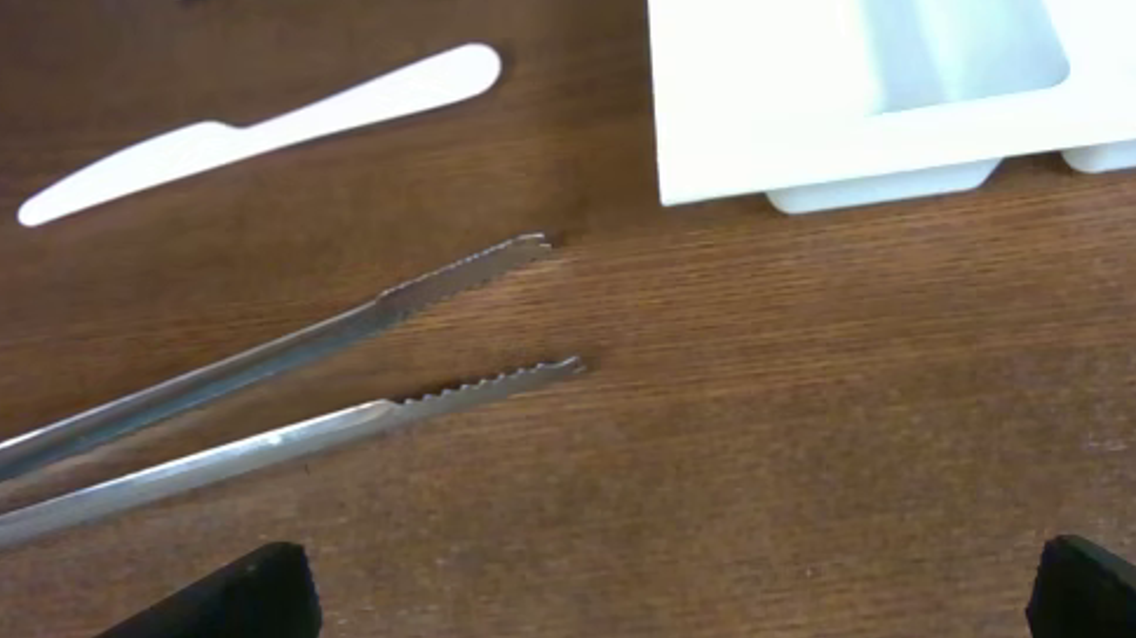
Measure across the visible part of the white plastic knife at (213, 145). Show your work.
True size ≈ 17.4 cm
Opposite edges: (28, 200), (501, 61)
Size in the image = √((501 − 28)² + (200 − 61)²) = 493 px
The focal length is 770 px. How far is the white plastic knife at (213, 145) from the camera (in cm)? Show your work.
Depth = focal length × true size / size in the image = 770 × 17.4 / 493 = 27.2 cm
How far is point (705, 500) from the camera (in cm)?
18.0
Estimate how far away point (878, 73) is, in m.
0.229
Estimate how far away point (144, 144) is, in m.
0.267
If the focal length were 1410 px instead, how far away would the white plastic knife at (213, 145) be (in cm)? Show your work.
Depth = focal length × true size / size in the image = 1410 × 17.4 / 493 = 49.8 cm
